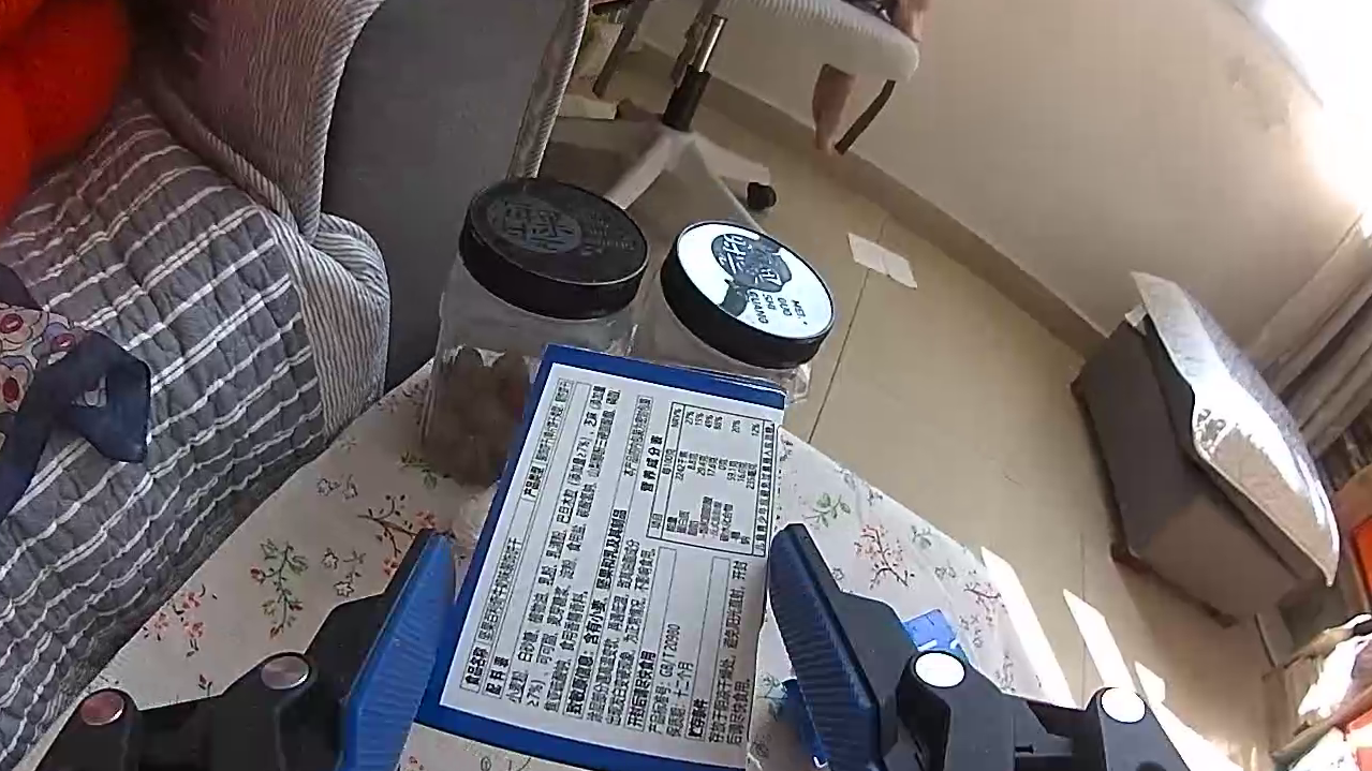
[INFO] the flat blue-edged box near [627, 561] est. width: 5 centimeters
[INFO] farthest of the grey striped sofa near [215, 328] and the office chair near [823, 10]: the office chair
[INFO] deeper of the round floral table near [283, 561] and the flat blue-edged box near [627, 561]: the round floral table
